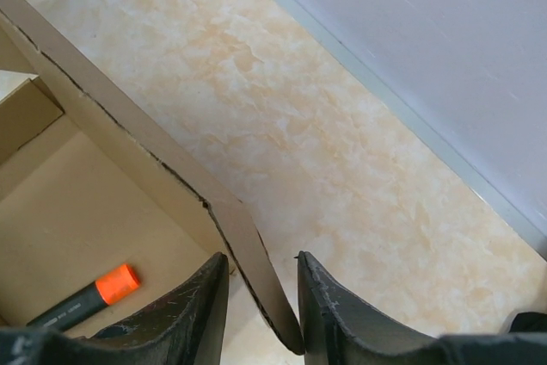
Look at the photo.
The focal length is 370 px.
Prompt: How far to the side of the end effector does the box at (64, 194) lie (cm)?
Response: 21.0 centimetres left

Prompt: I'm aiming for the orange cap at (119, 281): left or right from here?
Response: left

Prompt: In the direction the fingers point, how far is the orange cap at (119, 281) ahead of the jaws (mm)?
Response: 91 millimetres

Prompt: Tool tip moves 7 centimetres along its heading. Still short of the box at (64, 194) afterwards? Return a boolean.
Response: true

